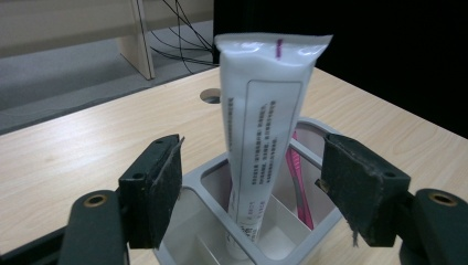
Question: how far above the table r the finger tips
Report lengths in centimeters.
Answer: The drop is 15.4 cm.

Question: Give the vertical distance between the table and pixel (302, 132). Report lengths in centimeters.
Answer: Its height is 10.4 cm.

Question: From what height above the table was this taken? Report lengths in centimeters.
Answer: The camera is at 23.4 cm.

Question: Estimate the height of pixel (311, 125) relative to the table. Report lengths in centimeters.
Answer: It's 11.2 cm up.

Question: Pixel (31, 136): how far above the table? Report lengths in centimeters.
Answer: It's 0.0 cm up.

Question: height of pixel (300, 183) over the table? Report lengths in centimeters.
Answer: Its height is 7.3 cm.

